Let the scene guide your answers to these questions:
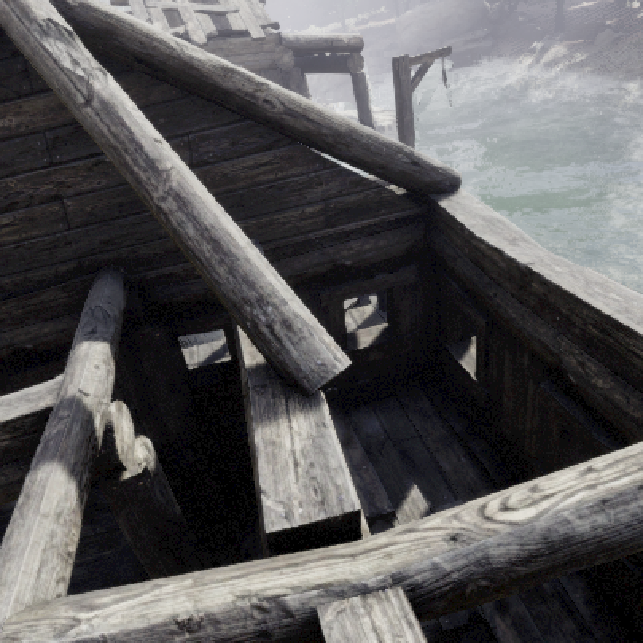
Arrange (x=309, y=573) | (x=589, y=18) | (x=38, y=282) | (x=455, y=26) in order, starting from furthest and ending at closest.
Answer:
(x=455, y=26) → (x=589, y=18) → (x=38, y=282) → (x=309, y=573)

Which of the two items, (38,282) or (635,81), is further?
(635,81)

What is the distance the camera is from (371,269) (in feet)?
22.5

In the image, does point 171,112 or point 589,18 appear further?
point 589,18

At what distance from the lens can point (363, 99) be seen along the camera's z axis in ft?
49.1

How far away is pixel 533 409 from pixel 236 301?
138 inches

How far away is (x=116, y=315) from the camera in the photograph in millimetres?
4980

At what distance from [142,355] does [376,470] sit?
11.2ft

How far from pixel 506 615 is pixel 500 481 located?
1584 millimetres

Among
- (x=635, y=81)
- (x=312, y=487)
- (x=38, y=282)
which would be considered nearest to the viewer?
(x=312, y=487)

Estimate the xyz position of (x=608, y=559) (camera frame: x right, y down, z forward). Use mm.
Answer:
(1298, 1094, 2552)

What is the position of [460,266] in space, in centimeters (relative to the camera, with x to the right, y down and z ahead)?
(150, -61, 590)

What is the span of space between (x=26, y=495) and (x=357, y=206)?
4.66 m

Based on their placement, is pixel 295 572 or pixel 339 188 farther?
pixel 339 188

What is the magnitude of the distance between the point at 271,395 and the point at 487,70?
128ft

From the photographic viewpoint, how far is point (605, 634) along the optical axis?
196 inches

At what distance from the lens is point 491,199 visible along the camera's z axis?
20.4 metres

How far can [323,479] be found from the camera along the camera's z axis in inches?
112

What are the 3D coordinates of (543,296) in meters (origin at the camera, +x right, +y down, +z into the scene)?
(1.83, -0.21, 4.57)

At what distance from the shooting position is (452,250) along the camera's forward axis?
6.05 metres

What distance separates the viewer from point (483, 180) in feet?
72.2

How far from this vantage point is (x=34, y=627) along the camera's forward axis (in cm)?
220

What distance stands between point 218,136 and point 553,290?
3.60 m
